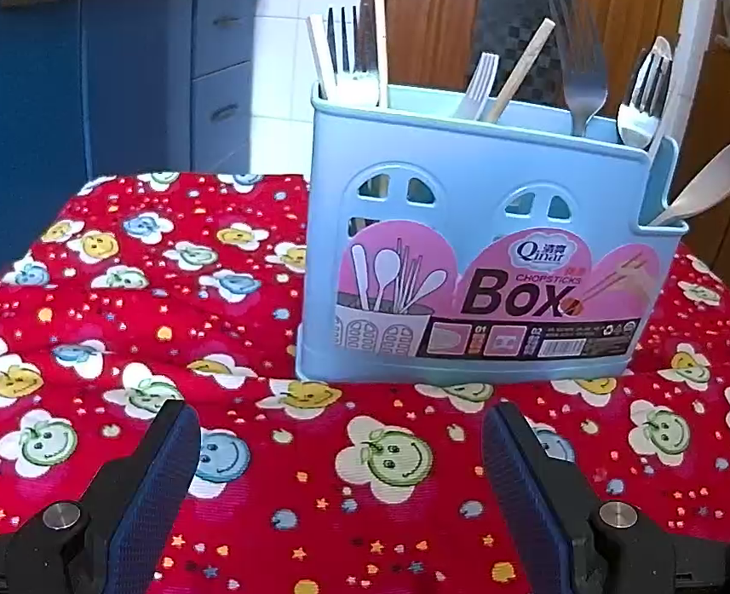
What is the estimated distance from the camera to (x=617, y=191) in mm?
207

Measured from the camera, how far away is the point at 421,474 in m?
0.21

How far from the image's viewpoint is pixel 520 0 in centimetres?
118.0

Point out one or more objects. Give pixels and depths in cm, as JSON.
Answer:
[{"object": "red smiley-face tablecloth", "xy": [323, 550], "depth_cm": 17.9}, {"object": "pale spoon", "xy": [710, 183], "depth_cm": 23.0}]

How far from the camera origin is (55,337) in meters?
0.26

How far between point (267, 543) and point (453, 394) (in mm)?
111

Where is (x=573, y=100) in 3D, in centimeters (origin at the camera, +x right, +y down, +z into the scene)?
(10.9, -10.1, 24.5)

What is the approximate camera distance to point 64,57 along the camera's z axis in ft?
1.95

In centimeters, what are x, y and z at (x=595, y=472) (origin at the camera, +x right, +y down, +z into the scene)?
(10.7, 8.2, 21.9)

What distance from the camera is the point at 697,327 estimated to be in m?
0.34

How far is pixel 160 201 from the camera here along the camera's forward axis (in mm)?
409

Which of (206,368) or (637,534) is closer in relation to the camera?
(637,534)

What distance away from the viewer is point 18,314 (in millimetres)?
268

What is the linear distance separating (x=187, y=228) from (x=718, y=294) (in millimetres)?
445

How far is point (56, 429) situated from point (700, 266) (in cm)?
50.3

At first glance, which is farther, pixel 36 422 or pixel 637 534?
pixel 36 422

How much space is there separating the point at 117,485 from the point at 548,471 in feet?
0.25
